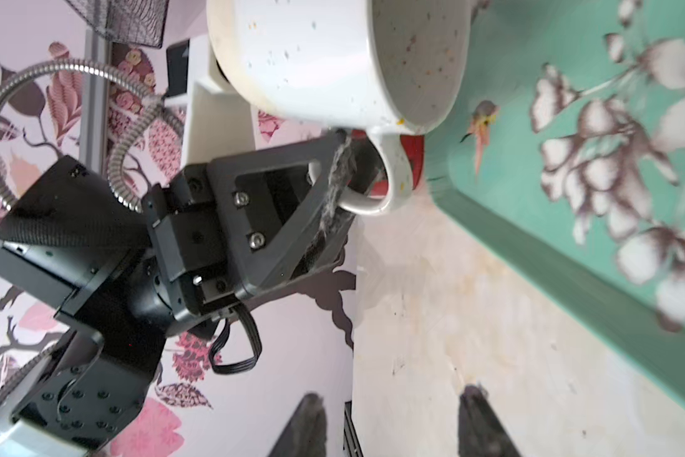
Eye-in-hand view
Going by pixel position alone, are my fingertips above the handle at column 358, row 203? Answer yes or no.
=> No.
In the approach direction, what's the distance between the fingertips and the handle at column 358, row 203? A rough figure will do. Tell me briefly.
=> Around 11 cm to go.
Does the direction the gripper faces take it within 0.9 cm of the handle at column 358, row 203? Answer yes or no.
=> no
